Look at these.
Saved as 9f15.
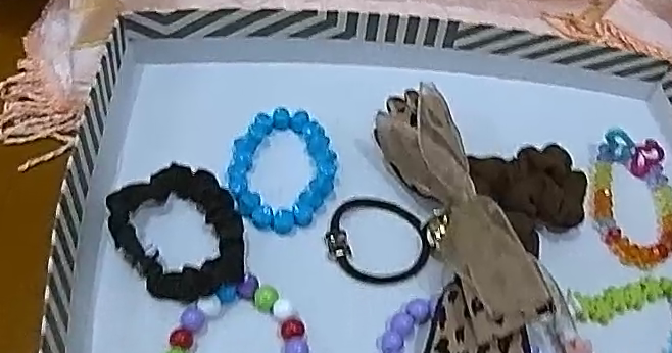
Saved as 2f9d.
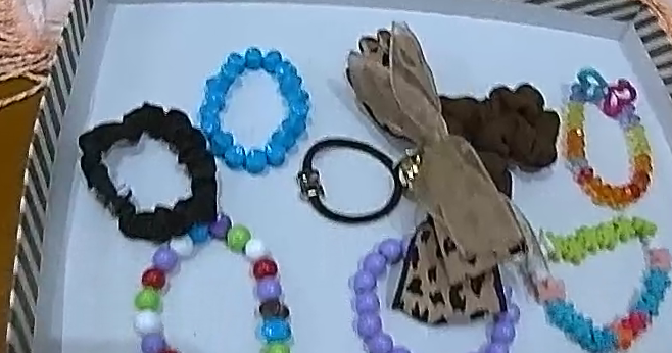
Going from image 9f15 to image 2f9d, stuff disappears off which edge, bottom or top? Top.
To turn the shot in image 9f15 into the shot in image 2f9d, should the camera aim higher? No.
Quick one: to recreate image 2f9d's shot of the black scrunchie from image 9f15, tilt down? Yes.
